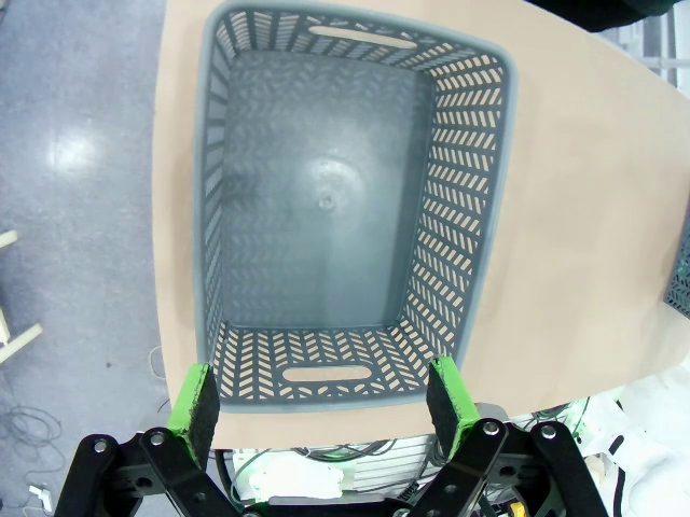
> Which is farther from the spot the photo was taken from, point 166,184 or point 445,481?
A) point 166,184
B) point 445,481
A)
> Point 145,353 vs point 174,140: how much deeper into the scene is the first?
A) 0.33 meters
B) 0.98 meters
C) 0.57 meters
B)
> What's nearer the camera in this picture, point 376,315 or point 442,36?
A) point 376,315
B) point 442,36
B)
